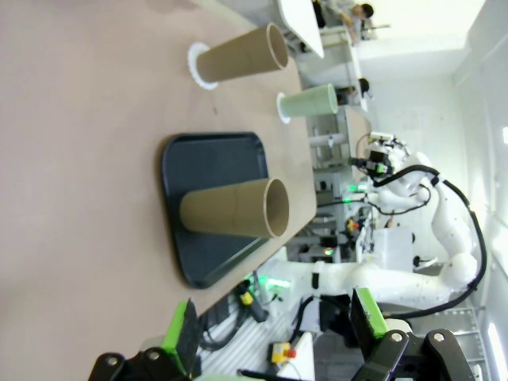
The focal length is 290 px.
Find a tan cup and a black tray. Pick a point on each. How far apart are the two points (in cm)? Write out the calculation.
Tan cup: at (251, 208), depth ≈ 37.2 cm
Black tray: at (207, 160), depth ≈ 52.1 cm
Offset across the image ≈ 11.4 cm
Depth offset = 52.1 − 37.2 = 14.9 cm
Distance = √(offset across the image² + depth offset²) = √(11.4² + 14.9²) = 18.8 cm
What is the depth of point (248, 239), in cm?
63.1
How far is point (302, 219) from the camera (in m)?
0.941
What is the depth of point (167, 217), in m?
0.429
